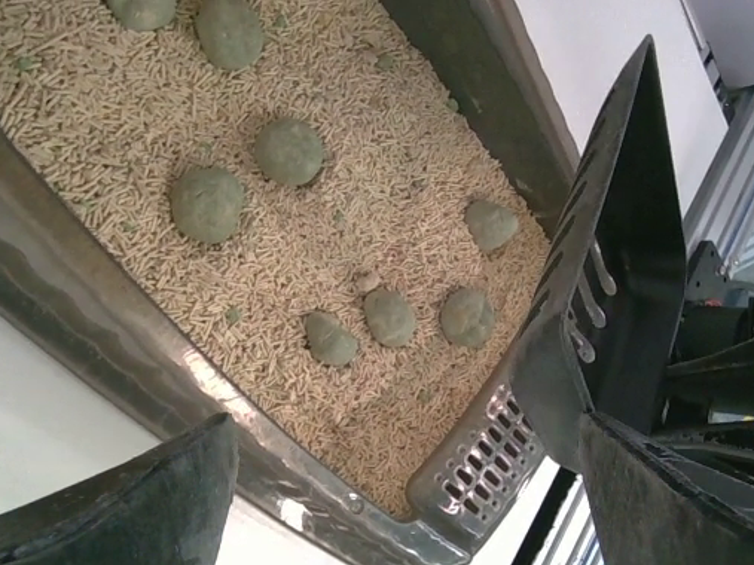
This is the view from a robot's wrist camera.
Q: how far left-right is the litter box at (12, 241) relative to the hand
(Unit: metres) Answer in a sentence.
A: The side offset from the fingertips to the litter box at (12, 241) works out to 0.116 m left.
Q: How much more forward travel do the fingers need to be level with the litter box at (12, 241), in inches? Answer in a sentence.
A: Measured along the approach axis, the fingertips are short of the litter box at (12, 241) by 2.1 in.
